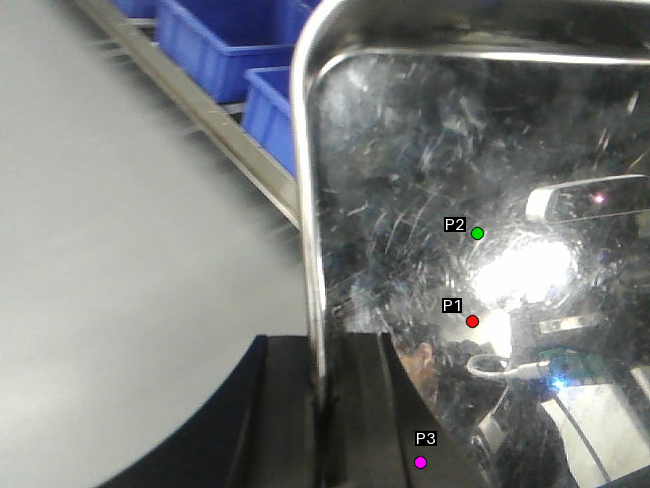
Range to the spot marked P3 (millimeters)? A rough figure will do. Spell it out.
Seventy-six millimetres
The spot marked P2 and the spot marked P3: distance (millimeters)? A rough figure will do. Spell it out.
One hundred twelve millimetres
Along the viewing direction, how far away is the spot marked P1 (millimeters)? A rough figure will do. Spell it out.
One hundred seventy-three millimetres
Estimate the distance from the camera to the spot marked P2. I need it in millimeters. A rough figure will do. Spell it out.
One hundred seventy-six millimetres
